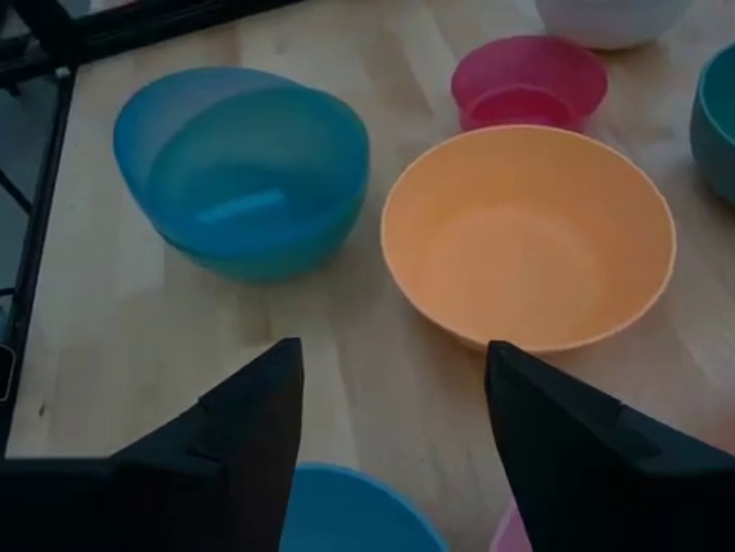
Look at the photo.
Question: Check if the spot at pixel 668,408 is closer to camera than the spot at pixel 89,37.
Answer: yes

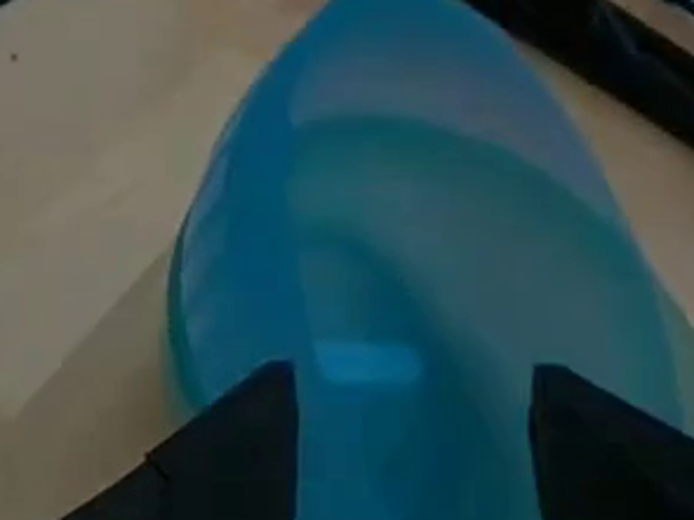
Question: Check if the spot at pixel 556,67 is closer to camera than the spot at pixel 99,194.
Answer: no

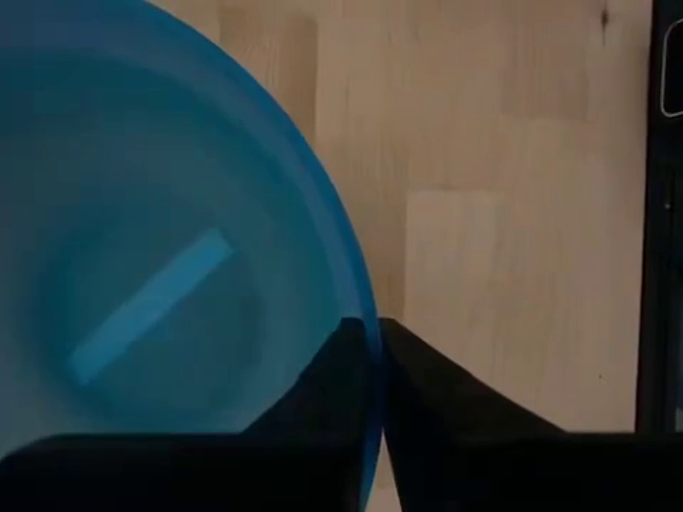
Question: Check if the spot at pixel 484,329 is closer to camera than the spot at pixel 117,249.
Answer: no

